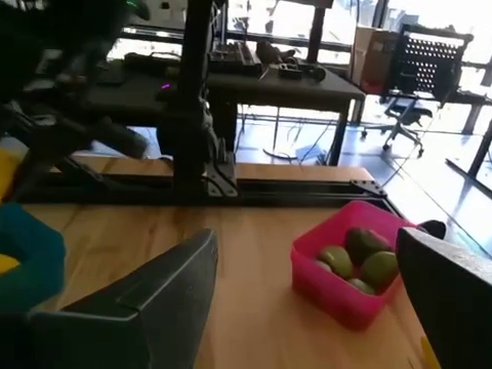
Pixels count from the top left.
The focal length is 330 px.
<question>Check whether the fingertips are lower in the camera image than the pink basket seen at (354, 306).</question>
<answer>no</answer>
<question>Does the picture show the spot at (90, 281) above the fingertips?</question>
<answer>no</answer>
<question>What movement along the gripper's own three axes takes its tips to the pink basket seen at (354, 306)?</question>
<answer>right by 0.071 m, down by 0.205 m, forward by 0.209 m</answer>
